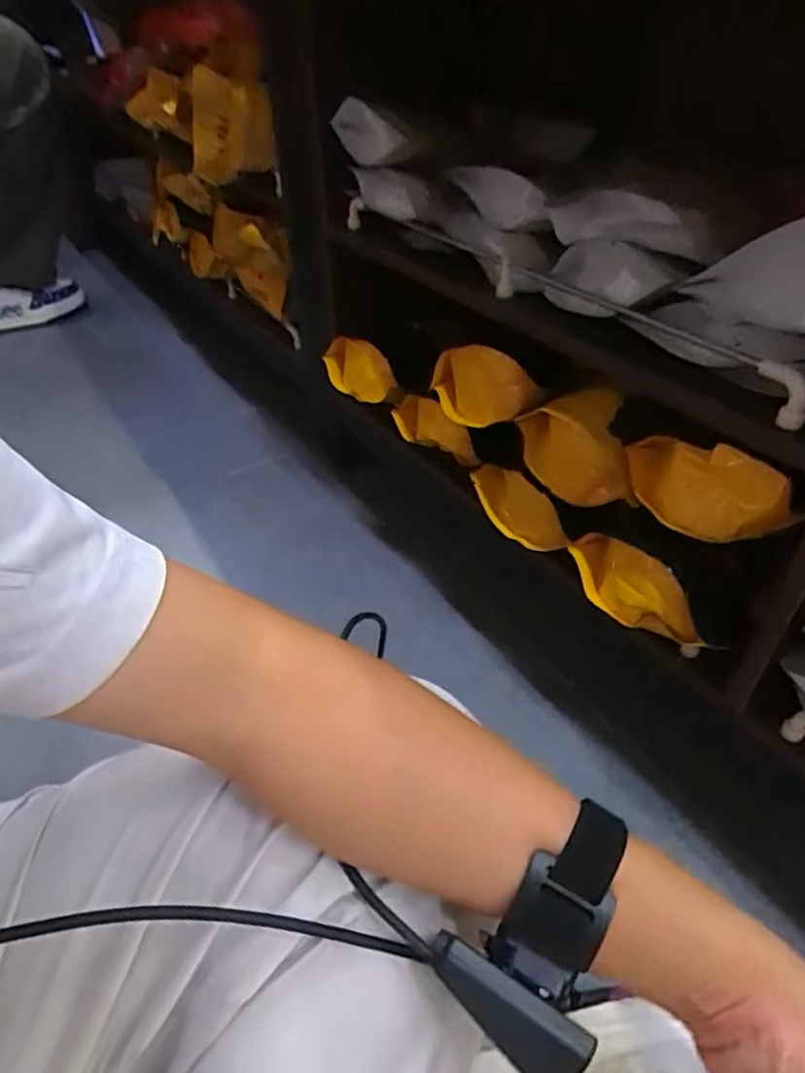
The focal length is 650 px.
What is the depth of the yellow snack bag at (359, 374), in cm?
74.8
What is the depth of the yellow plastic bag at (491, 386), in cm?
56.9
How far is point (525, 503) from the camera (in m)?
0.578
